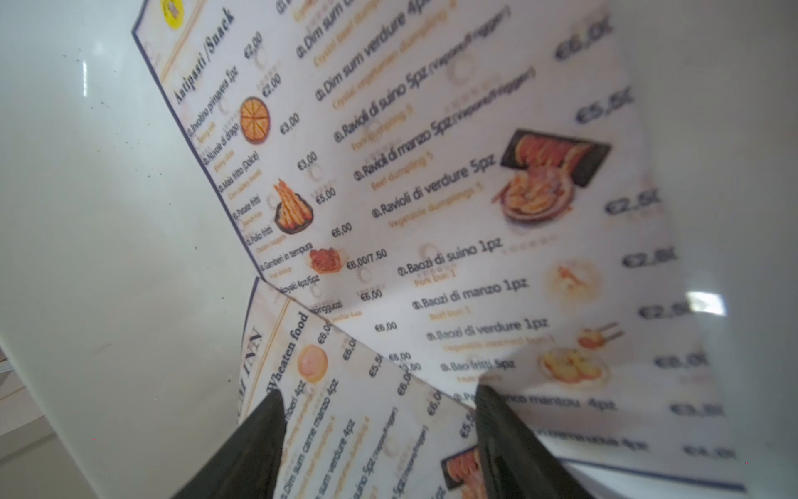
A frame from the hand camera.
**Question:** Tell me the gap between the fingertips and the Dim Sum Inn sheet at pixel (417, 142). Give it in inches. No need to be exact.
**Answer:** 3

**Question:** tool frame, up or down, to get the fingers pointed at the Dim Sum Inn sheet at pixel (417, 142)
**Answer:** up

